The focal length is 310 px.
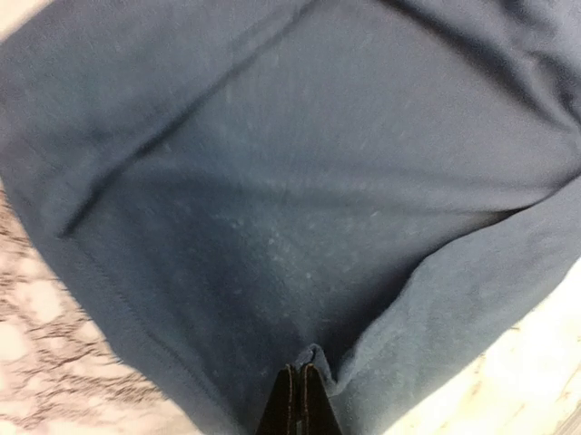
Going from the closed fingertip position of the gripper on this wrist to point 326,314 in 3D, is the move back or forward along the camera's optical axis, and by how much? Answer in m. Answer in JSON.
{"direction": "forward", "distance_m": 0.042}

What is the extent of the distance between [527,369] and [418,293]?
0.146m

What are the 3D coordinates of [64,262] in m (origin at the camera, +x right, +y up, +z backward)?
(-0.105, -0.018, -0.111)

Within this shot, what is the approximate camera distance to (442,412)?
0.157 meters

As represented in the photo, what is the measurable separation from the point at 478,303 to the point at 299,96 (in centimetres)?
13.9

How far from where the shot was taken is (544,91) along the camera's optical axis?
0.434 feet

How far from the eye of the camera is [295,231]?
0.130m

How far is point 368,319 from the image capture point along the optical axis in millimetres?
139

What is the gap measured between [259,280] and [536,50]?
189mm

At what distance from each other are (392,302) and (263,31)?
141mm

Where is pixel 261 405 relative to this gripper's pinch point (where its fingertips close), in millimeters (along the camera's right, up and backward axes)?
(-18, -37, -40)

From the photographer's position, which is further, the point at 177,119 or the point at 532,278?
the point at 532,278

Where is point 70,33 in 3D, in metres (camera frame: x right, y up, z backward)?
(-0.111, 0.093, -0.101)

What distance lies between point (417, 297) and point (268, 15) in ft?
0.505

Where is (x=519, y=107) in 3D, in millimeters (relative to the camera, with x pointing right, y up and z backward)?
(138, 72, -145)

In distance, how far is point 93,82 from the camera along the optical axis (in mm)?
107

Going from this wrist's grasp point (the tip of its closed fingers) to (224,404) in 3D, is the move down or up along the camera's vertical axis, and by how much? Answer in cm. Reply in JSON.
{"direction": "down", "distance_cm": 3.6}

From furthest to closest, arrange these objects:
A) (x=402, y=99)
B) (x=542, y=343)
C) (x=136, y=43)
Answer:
1. (x=542, y=343)
2. (x=402, y=99)
3. (x=136, y=43)

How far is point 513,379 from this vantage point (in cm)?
16.9

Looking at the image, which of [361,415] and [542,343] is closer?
[361,415]

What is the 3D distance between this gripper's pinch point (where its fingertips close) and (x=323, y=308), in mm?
46

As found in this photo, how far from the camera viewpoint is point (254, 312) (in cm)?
12.9

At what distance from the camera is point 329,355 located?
0.137 metres

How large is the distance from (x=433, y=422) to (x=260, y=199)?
0.578 feet

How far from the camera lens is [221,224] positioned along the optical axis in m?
0.123

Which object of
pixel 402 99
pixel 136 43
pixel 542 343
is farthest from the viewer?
pixel 542 343

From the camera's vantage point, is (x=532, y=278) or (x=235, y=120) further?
(x=532, y=278)
